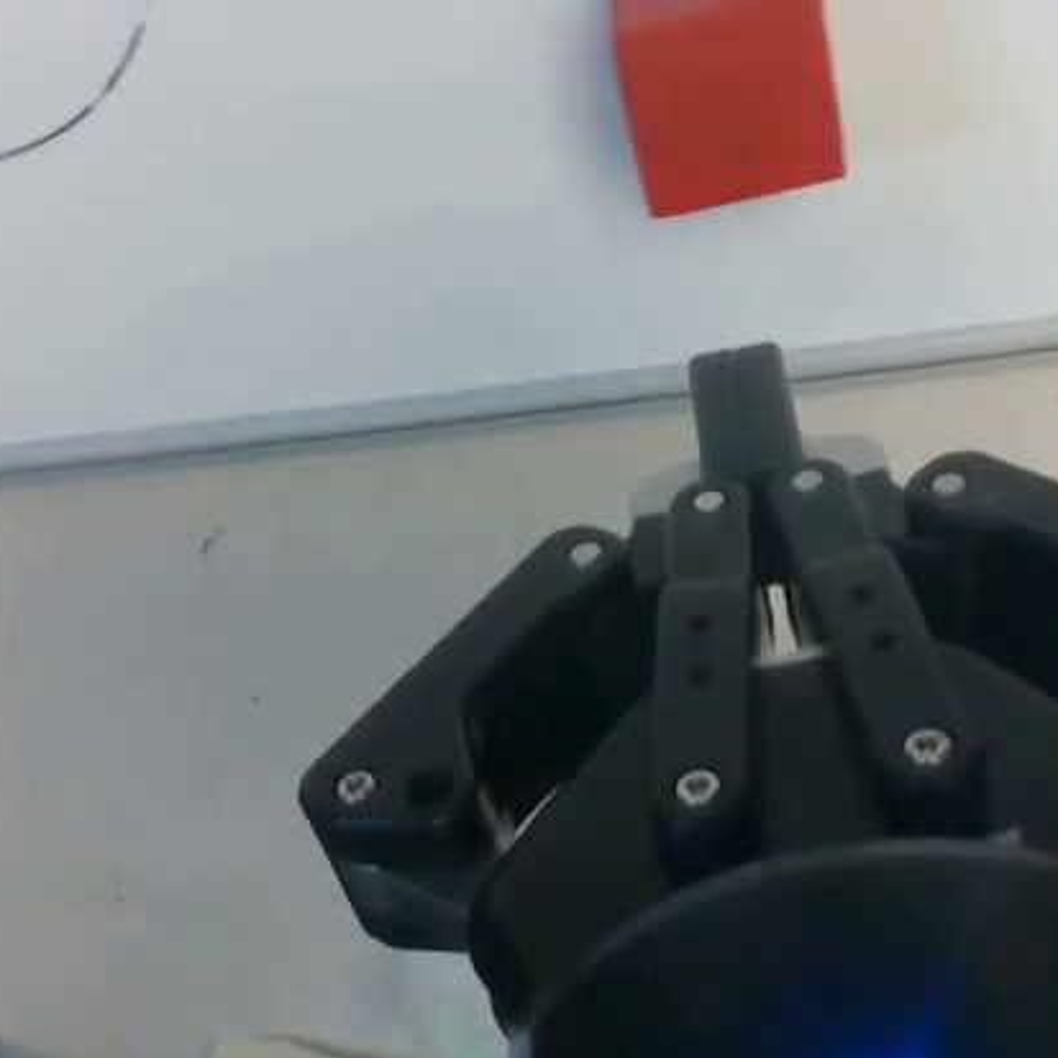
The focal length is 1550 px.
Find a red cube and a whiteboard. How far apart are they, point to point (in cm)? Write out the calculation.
Red cube: pixel (731, 98), depth ≈ 37.2 cm
Whiteboard: pixel (301, 229), depth ≈ 45.7 cm
Offset in the image plane ≈ 11.7 cm
Depth offset = 45.7 − 37.2 = 8.5 cm
Total distance = √(offset in the image plane² + depth offset²) = √(11.7² + 8.5²) = 14.5 cm
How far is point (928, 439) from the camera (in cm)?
50.2
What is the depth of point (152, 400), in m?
0.503
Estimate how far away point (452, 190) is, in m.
0.446
